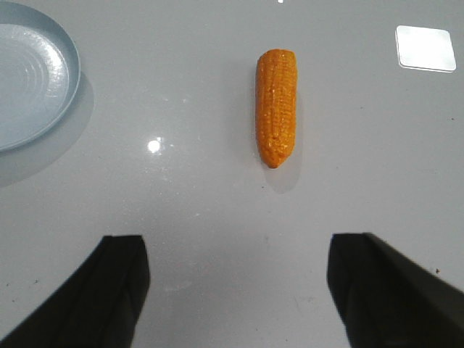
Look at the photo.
* **width (the corn near <277, 105>):** 40 millimeters
* **depth at the corn near <277, 105>:** 348 millimeters
